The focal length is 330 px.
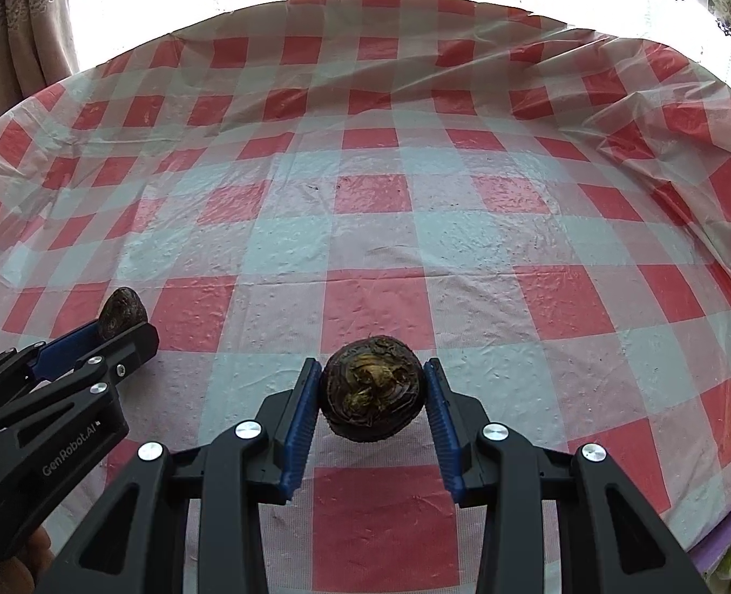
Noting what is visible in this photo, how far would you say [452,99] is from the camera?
0.377 m

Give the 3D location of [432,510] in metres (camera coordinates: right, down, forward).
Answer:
(0.026, 0.084, 0.109)

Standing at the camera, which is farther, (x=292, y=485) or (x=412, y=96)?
(x=412, y=96)

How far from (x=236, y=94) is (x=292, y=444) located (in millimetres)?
464

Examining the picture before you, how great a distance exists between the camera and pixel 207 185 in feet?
0.897

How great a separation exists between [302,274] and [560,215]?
0.651 ft

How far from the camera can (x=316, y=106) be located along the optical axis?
377 mm

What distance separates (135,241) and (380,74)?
36.0 centimetres

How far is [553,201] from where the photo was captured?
235 millimetres

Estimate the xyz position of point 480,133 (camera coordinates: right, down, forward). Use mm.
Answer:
(129, -184, 325)

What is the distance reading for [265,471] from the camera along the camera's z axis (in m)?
0.068

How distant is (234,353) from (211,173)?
21.6cm

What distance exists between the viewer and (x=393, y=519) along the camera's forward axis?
0.108 m

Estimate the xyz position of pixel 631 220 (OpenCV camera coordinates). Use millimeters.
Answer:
(239, -67, 222)

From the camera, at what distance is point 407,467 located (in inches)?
4.81

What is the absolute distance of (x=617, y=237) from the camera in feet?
0.677

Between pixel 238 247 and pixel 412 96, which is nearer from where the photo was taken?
pixel 238 247

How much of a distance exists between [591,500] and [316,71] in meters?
0.494

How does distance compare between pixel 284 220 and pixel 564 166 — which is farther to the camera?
pixel 564 166

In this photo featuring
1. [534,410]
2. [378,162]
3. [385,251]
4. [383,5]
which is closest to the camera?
[534,410]

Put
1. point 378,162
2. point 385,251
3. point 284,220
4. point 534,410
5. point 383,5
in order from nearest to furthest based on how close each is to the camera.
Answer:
point 534,410 < point 385,251 < point 284,220 < point 378,162 < point 383,5

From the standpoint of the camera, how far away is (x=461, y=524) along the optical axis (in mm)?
105

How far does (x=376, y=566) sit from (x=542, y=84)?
51.9 cm
